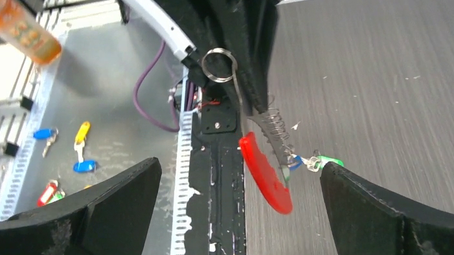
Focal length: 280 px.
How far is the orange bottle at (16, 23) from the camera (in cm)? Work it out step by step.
True span: about 8.1 cm
Endpoints: (3, 40), (27, 11)
Span in pixels = sqrt((27 - 3)^2 + (40 - 11)^2) = 38 px
Distance = focal length * true span / span in pixels = 280 * 8.1 / 38 = 59.7 cm
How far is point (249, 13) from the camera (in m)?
0.191
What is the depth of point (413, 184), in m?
0.444
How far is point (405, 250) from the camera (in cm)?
7.2
